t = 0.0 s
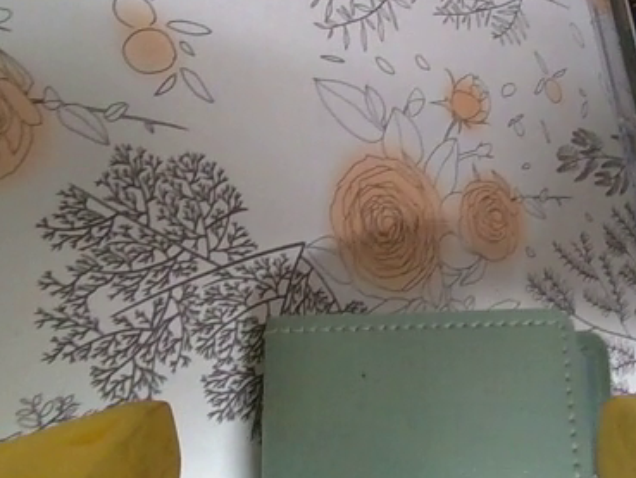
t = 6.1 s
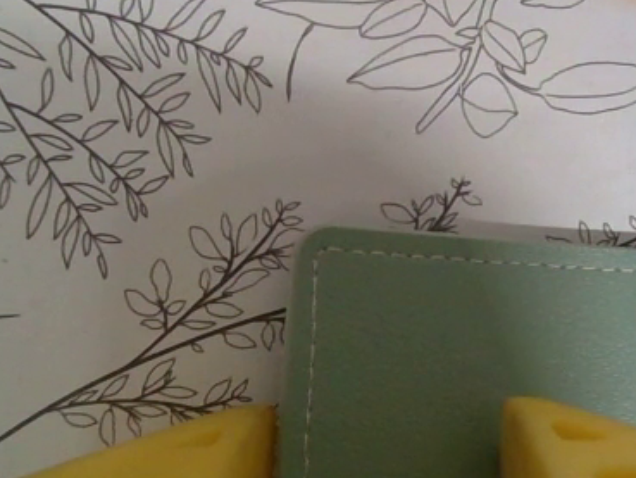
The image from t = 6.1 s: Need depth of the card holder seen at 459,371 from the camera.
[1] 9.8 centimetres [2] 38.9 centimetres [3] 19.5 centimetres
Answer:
[1]
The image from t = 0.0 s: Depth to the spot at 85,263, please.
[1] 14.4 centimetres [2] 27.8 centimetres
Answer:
[1]
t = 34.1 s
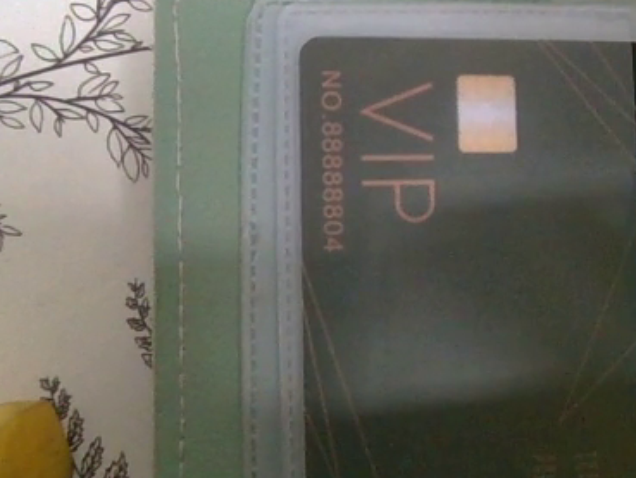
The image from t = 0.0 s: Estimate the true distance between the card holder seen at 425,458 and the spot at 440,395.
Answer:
1.3 centimetres
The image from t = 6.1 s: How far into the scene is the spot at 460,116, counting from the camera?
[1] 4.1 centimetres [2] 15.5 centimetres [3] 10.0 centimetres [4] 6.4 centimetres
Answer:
[3]
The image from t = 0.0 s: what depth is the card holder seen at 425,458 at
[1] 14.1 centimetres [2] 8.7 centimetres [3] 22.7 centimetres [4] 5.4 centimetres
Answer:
[1]
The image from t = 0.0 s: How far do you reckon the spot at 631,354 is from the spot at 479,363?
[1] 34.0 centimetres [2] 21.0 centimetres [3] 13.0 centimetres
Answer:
[3]
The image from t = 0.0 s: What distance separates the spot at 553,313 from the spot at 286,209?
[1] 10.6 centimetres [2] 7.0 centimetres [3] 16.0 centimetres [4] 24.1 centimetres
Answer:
[2]
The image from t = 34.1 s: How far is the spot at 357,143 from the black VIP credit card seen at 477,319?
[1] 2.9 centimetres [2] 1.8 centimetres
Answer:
[1]
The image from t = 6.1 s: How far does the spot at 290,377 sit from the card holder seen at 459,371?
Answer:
2.4 centimetres
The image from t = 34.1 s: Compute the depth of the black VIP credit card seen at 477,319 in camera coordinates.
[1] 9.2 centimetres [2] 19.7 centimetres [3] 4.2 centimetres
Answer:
[1]
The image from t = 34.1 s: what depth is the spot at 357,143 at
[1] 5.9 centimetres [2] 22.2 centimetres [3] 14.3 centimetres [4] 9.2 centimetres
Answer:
[4]
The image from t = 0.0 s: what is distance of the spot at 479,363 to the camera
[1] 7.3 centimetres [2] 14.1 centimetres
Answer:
[2]
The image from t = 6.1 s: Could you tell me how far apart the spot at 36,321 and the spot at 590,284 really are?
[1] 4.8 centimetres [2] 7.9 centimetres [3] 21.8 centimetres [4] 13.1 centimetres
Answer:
[2]
